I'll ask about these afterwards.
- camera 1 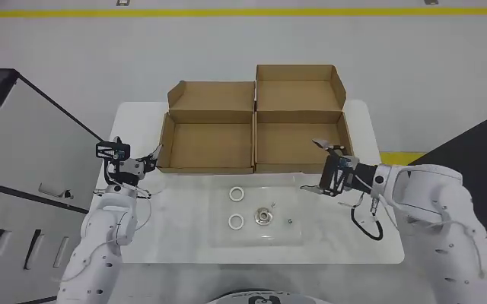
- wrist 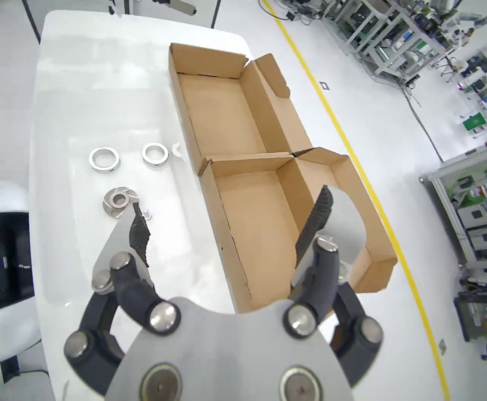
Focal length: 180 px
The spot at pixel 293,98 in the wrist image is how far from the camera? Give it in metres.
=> 1.81
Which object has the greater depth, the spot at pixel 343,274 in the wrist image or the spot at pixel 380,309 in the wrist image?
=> spot at pixel 380,309 in the wrist image
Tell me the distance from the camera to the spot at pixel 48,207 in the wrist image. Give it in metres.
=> 0.28
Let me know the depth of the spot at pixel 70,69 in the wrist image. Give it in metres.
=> 0.37
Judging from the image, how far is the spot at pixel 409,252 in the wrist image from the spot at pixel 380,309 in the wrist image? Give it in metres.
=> 0.76
